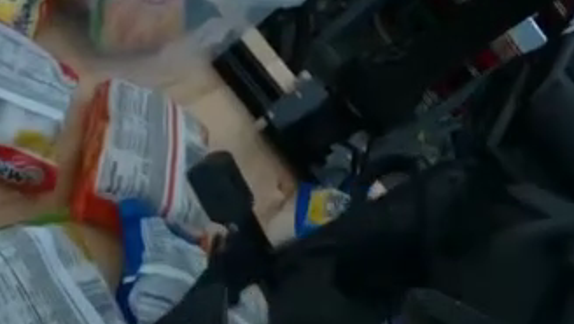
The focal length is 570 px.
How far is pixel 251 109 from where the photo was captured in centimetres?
68.5

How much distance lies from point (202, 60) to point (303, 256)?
0.28 metres

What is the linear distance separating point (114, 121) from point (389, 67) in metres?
0.29

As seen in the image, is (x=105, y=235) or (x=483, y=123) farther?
(x=105, y=235)

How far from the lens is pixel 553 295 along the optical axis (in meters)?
0.22

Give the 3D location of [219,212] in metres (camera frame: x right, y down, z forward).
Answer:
(-0.034, 0.026, 0.287)

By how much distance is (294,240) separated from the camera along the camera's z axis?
1.007 feet

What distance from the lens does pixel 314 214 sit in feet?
2.00

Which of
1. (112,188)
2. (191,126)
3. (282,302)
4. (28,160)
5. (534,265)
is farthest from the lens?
(191,126)

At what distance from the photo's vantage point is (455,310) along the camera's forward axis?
91 mm

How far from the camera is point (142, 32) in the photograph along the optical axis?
47.4cm

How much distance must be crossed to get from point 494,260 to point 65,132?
337 millimetres

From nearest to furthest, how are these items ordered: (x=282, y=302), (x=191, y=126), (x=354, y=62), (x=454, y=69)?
1. (x=282, y=302)
2. (x=191, y=126)
3. (x=454, y=69)
4. (x=354, y=62)

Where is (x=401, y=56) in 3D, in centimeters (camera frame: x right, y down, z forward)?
(11.4, -10.3, 58.2)

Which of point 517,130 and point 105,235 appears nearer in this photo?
point 517,130

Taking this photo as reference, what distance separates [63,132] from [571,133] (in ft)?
1.14

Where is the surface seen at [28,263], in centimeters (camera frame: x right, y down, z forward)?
(-14.2, 5.6, 30.3)

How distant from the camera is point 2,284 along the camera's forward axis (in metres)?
0.29

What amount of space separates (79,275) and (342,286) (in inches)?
6.18

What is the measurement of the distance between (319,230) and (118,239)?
0.562ft

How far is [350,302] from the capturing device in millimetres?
268

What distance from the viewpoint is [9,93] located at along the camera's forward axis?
362 millimetres

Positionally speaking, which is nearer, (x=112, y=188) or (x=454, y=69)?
(x=112, y=188)
